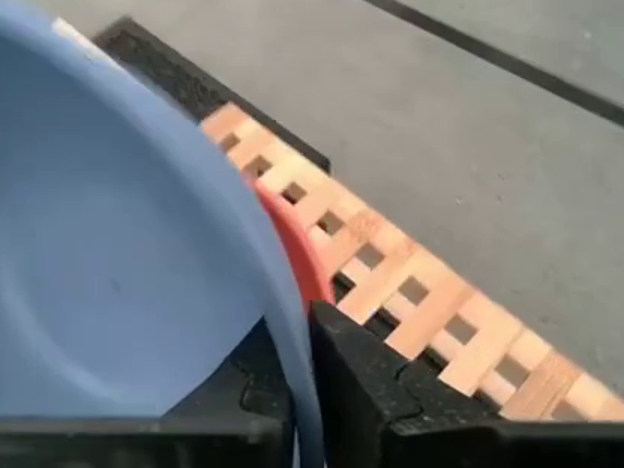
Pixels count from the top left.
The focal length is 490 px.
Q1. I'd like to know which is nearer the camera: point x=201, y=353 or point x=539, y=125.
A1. Point x=201, y=353.

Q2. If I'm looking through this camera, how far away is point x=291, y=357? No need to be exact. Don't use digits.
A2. Seven centimetres.

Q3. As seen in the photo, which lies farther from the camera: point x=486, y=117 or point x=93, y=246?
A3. Point x=486, y=117.

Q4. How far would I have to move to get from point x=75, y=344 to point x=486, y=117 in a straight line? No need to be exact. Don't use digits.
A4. One hundred twenty-nine centimetres.

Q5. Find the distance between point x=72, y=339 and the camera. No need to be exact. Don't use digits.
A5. Fourteen centimetres.

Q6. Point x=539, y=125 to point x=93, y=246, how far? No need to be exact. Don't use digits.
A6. One hundred thirty-two centimetres.

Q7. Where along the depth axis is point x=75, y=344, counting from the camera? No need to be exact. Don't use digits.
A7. Fourteen centimetres.

